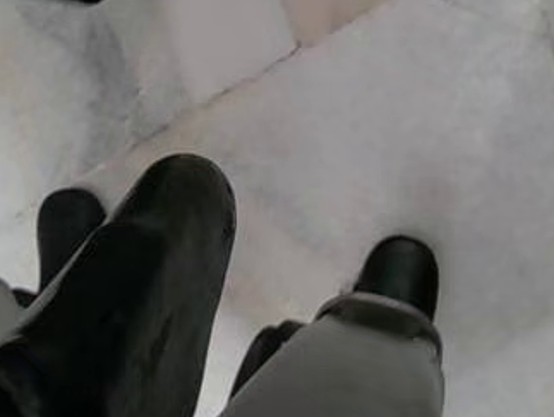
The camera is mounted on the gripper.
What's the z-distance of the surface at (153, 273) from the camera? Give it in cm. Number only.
7.5
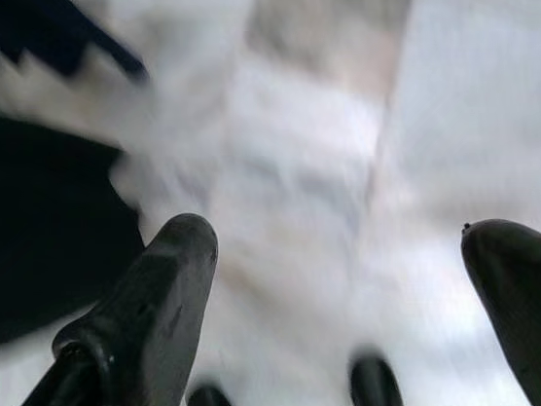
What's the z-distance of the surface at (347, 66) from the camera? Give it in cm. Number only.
72.2
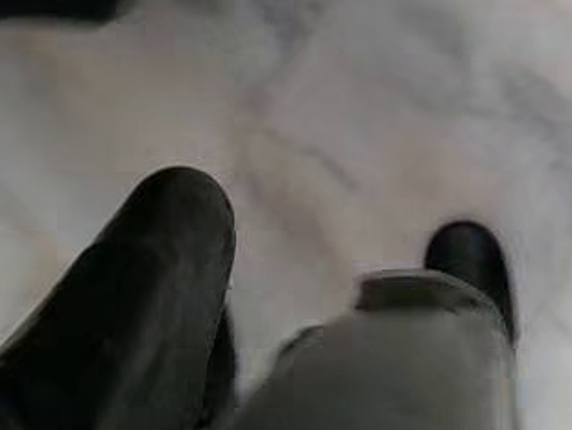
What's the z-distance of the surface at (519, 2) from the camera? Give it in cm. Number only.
57.4
